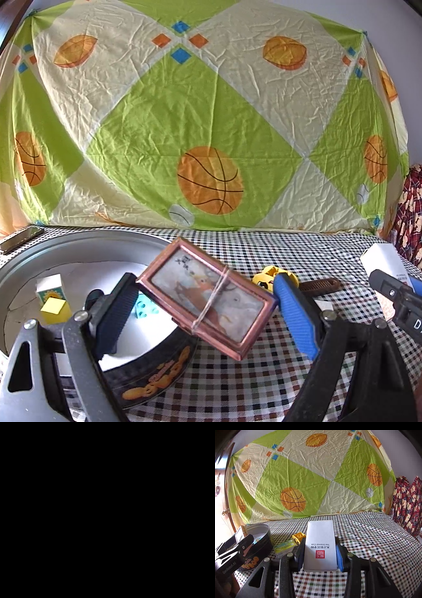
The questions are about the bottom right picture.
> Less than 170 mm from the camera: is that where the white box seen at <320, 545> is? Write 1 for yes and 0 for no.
1
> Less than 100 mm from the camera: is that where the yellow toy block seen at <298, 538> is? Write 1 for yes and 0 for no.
0
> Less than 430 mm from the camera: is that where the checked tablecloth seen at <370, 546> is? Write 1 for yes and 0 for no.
1
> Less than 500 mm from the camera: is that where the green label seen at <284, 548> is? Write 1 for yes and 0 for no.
1
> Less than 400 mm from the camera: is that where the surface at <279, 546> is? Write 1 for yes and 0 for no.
1
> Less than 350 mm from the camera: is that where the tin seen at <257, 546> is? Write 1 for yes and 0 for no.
1
